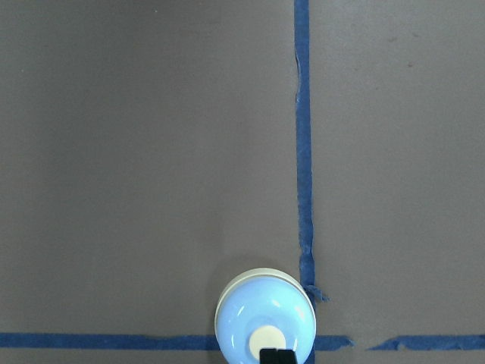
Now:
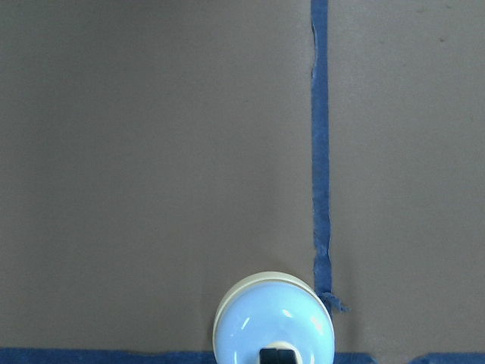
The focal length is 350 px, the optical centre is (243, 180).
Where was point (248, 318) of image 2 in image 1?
[243, 307]
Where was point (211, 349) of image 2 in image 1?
[213, 333]
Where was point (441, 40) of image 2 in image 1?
[409, 66]
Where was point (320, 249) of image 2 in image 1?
[305, 248]
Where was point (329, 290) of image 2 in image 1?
[312, 283]
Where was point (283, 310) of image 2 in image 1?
[271, 300]
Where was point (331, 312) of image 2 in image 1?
[314, 301]
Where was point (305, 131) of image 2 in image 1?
[291, 148]
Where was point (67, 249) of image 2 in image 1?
[91, 251]
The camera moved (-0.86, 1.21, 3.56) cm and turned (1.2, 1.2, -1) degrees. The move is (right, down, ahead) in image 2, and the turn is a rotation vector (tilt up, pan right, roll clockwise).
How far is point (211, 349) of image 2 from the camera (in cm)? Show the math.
Match in image 1: (213, 333)
Lens distortion: small
With the camera's turn undone = (213, 333) rotated by (-1.2, -1.2, 1) degrees = (203, 342)
Disparity in x = 203 - 211 = -8 px, too small to triangulate
Depth ≈ 19.8 cm
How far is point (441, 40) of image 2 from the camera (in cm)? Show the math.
Match in image 1: (409, 66)
Lens distortion: small
With the camera's turn undone = (409, 66) rotated by (-1.2, -1.2, 1) degrees = (401, 78)
Disparity in x = 401 - 441 = -40 px
Pixels from centre = 401 - 243 = 158 px
Depth = (focal length * move right - pixels from centre * move ahead) / disparity = (350 * (-0.86) - 158 * 3.56) / (-40) = (-301 - 562.48) / (-40) = -863.48 / (-40) = 21.6 cm
